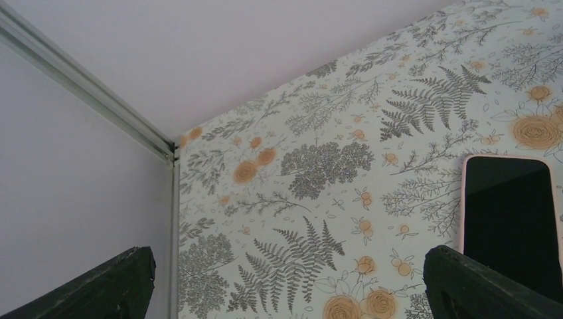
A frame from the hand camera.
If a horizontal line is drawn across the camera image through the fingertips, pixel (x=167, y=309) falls below it.
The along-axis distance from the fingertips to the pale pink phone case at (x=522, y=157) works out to 20.7cm.
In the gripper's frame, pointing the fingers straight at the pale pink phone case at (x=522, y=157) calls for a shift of 25.1cm right and 5.5cm down.
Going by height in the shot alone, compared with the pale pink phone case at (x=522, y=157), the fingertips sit lower.
